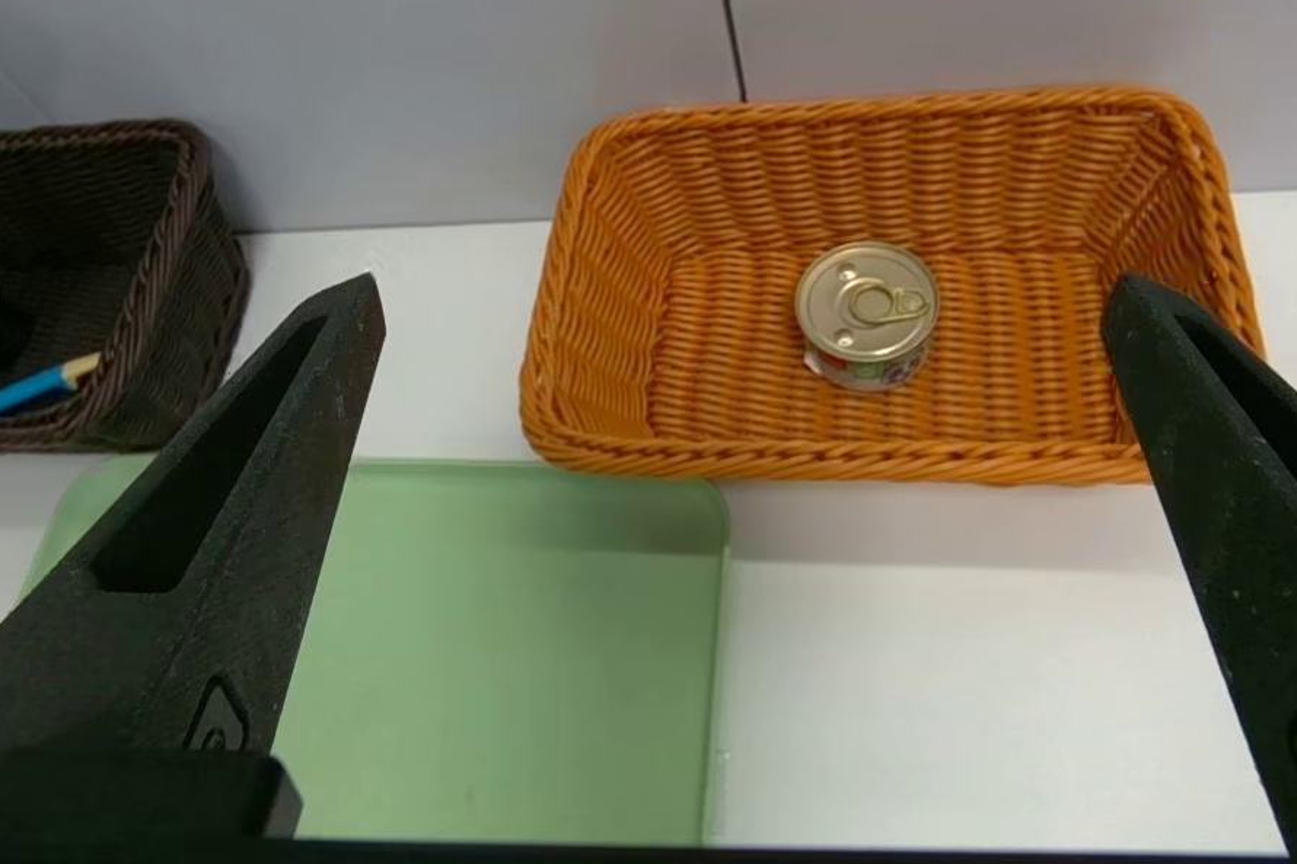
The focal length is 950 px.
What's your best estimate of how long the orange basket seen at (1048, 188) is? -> close to 29.5 centimetres
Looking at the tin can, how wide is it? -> Looks like 6.3 centimetres.
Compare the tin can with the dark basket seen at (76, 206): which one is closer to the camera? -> the tin can
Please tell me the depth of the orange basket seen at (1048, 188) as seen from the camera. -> 46.3 centimetres, roughly.
